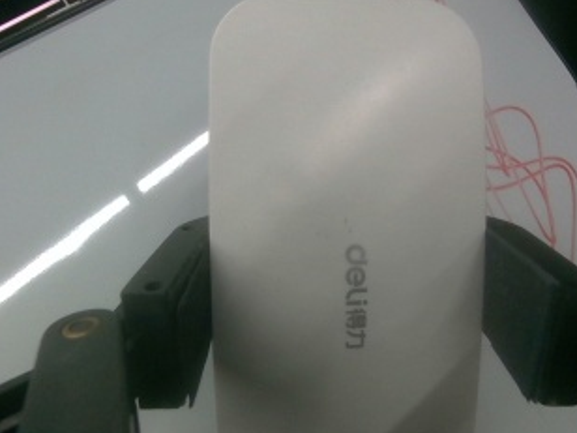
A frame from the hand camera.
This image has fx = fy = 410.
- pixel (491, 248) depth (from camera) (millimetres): 86
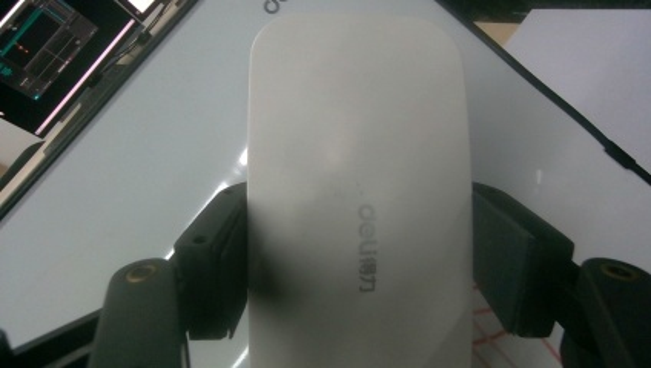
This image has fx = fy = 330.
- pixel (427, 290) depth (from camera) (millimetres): 87
